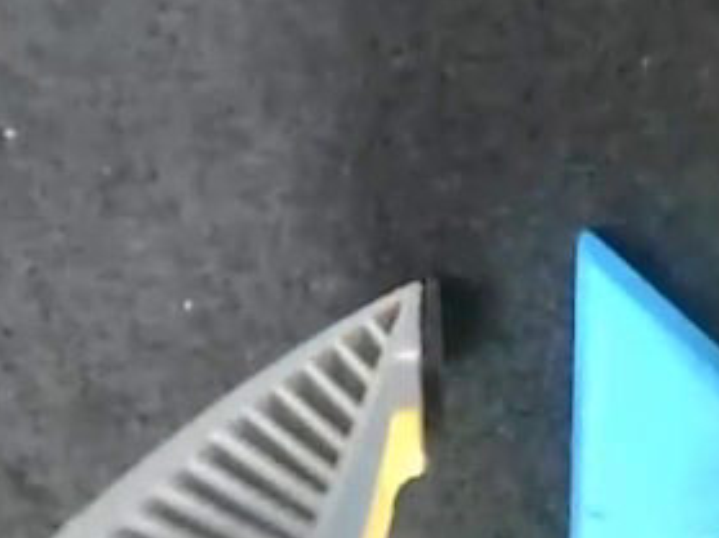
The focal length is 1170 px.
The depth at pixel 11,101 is 5 in.
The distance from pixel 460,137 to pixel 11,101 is 2 in.
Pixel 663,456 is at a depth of 5 in.
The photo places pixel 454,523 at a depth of 6 in.
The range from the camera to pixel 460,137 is 5 in.
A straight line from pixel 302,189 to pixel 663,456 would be 2 in long.
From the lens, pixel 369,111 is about 5 in away.
